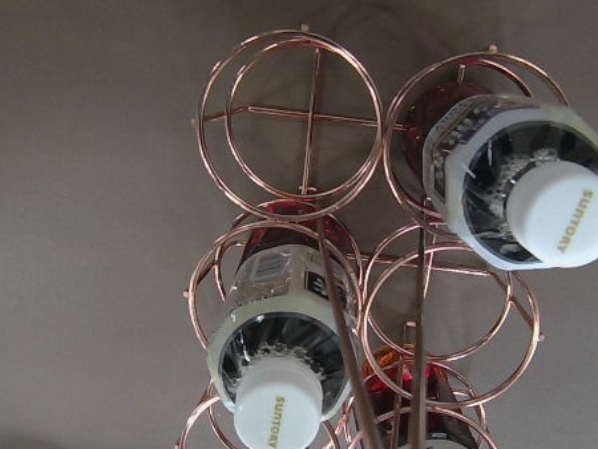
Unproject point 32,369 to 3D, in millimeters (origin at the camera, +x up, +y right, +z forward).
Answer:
(-109, -200, 470)

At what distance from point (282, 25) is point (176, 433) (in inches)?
11.93

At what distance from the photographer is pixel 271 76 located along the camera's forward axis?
0.394 m

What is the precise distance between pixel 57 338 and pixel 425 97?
1.024ft

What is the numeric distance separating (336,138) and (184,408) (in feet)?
0.756

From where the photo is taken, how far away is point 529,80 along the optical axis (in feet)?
1.224

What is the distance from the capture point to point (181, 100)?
0.406 meters

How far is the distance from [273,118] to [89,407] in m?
0.260

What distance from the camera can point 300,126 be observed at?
0.399 meters

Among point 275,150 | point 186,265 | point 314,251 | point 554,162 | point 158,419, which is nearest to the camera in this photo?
point 554,162

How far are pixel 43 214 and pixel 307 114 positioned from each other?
0.648 feet

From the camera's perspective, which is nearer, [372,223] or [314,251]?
[314,251]

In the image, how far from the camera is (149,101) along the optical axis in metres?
0.409

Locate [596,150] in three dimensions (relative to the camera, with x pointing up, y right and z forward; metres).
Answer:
(0.026, 0.106, 0.217)

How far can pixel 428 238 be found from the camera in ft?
1.323

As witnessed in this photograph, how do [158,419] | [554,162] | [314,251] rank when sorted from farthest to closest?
1. [158,419]
2. [314,251]
3. [554,162]

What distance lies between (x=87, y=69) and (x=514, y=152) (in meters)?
0.296

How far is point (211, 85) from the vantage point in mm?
401

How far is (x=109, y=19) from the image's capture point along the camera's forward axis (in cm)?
40.0

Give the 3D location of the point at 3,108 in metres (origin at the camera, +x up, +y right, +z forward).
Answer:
(0.077, -0.195, 0.424)

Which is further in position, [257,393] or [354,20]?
[354,20]

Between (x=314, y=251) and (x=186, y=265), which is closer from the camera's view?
(x=314, y=251)

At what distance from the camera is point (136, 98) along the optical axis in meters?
0.410
